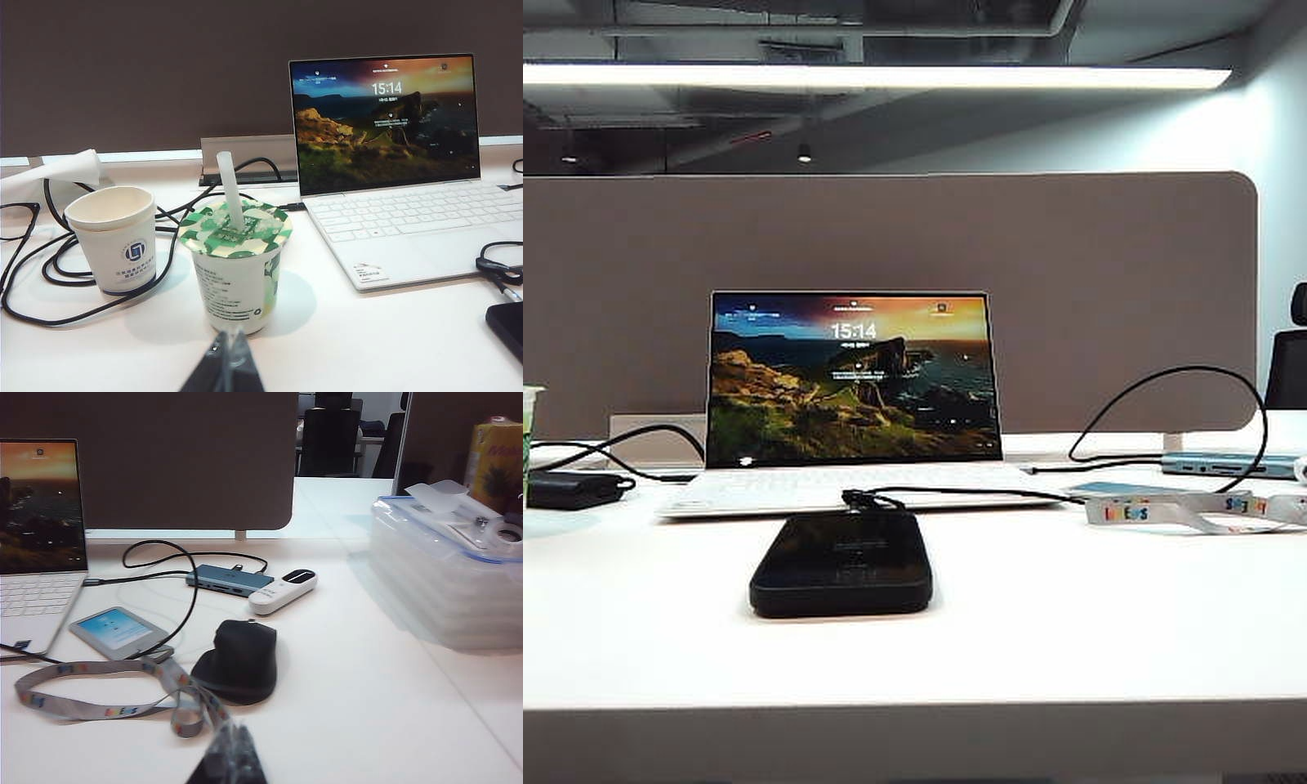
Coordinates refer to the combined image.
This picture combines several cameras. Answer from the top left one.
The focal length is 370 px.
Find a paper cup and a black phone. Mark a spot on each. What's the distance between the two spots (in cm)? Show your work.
Paper cup: pixel (115, 236), depth ≈ 31.9 cm
Black phone: pixel (507, 323), depth ≈ 30.8 cm
Difference across the image ≈ 33.7 cm
Depth difference = 31.9 − 30.8 = 1.1 cm
Distance = √(difference across the image² + depth difference²) = √(33.7² + 1.1²) = 33.7 cm
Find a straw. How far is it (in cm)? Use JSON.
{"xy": [231, 192], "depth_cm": 27.9}
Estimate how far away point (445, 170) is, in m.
0.582
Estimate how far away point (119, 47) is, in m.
0.624
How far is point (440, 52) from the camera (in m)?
0.669
